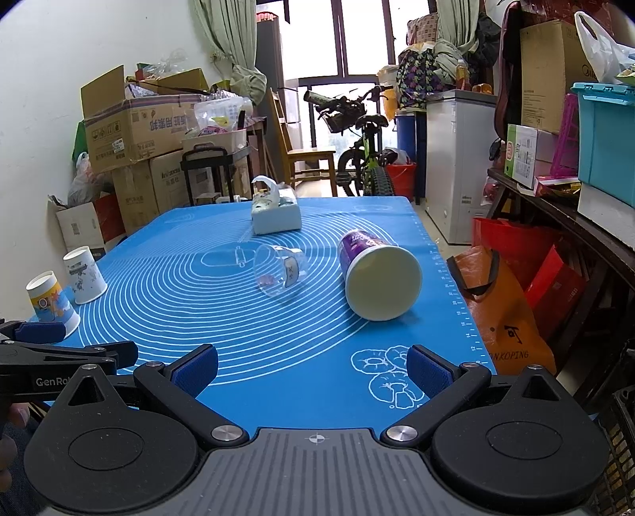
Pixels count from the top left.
Tell me the depth offset from pixel column 289, row 300 to pixel column 162, row 114. -> Roughly 0.498 m.
Tell me the depth offset from pixel column 561, row 303 to pixel column 419, row 34. -> Roughly 1.071 m.
Tell me the depth offset from pixel column 431, row 297 to pixel column 400, row 142. -> Roughly 1.819 m.
How far is pixel column 289, row 300 to pixel column 460, row 222? -> Approximately 1.362 m.
Using depth, how far is pixel column 561, row 303 from pixel column 400, row 142? -> About 1.929 m.
Let me know the depth of pixel column 460, row 222. -> Roughly 1.416 m.
